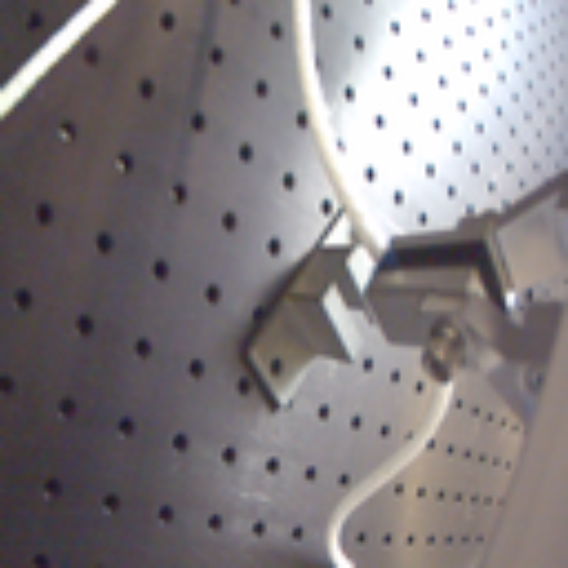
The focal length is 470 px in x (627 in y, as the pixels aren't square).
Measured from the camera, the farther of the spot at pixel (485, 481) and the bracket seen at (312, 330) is the spot at pixel (485, 481).
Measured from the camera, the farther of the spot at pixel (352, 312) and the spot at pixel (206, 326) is the spot at pixel (352, 312).
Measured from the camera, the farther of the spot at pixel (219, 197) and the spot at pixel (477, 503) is the spot at pixel (477, 503).
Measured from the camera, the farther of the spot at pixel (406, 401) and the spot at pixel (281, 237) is the spot at pixel (406, 401).
